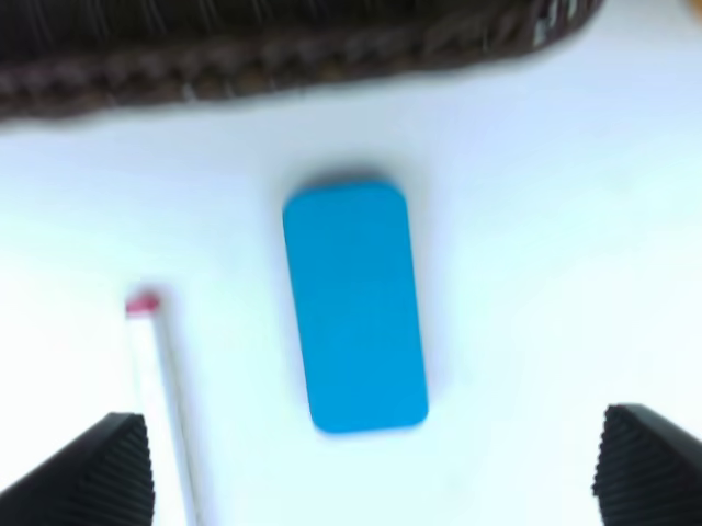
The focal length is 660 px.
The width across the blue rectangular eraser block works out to 5 centimeters.
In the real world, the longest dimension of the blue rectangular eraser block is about 10 centimeters.
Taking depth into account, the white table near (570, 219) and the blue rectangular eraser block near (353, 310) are 10 centimeters apart.
